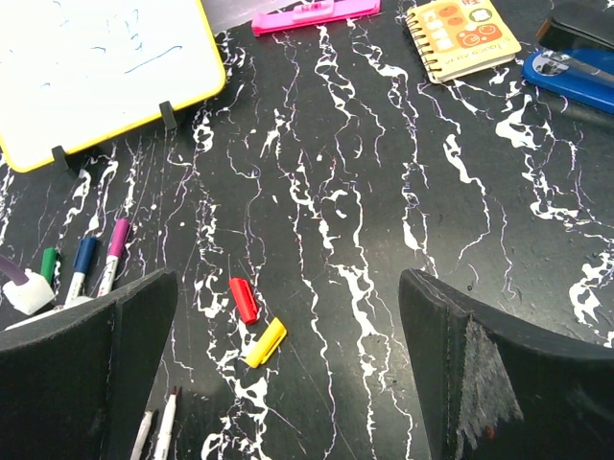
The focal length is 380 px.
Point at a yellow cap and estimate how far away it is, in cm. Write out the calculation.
Position in the image: (275, 331)
Edges: (250, 366), (282, 324)
Size in pixels = √((282 − 250)² + (366 − 324)²) = 53 px
Real size ≈ 4.1 cm
Depth = focal length × real size ÷ size in pixels = 380 × 4.1 ÷ 53 = 29.4 cm
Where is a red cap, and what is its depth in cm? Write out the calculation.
Position in the image: (240, 287)
Edges: (237, 278), (253, 323)
Size in pixels = √((253 − 237)² + (323 − 278)²) = 48 px
Real size ≈ 4.2 cm
Depth = focal length × real size ÷ size in pixels = 380 × 4.2 ÷ 48 = 33.2 cm
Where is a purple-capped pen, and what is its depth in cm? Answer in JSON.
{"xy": [122, 227], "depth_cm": 39.9}
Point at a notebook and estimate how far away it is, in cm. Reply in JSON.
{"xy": [461, 37], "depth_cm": 36.5}
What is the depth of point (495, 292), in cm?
27.2
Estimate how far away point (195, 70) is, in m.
0.417
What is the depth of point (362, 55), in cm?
41.0
